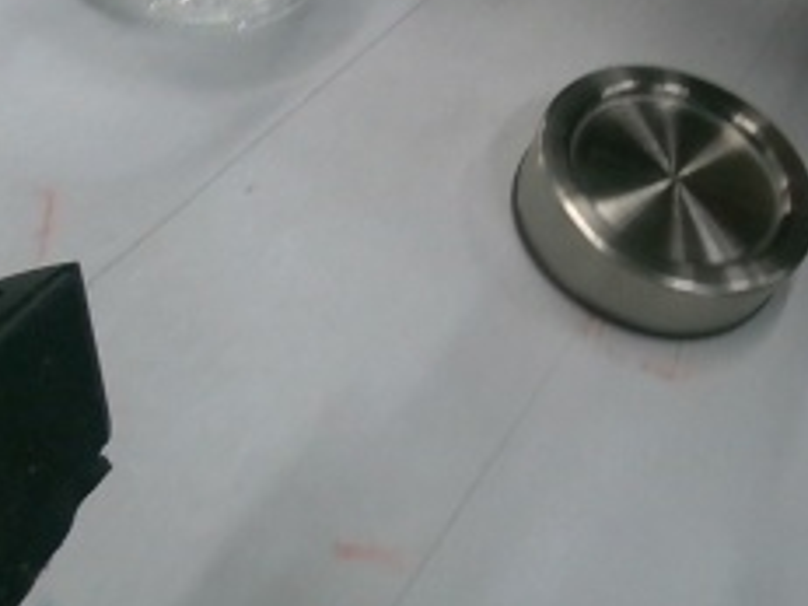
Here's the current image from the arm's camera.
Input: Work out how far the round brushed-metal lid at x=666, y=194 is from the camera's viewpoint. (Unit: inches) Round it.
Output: The round brushed-metal lid at x=666, y=194 sits 7 in from the camera.
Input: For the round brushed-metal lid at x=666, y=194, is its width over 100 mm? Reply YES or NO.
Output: NO
